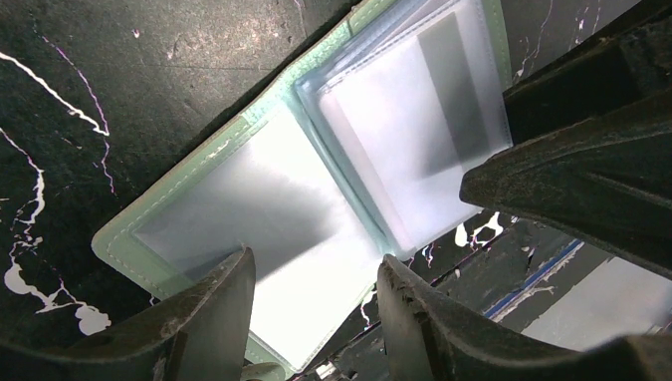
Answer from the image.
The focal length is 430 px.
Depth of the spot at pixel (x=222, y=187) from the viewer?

The range from the camera to the spot at pixel (x=222, y=187) is 0.134 metres.

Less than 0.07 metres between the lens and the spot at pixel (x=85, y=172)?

No.

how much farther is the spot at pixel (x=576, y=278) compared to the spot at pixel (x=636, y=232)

Behind the spot at pixel (x=636, y=232), at a greater camera distance, sits the spot at pixel (x=576, y=278), by 0.226 metres.

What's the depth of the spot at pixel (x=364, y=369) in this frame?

The z-distance from the camera to the spot at pixel (x=364, y=369) is 0.234 metres.

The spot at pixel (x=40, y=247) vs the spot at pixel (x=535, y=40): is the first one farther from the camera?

No.

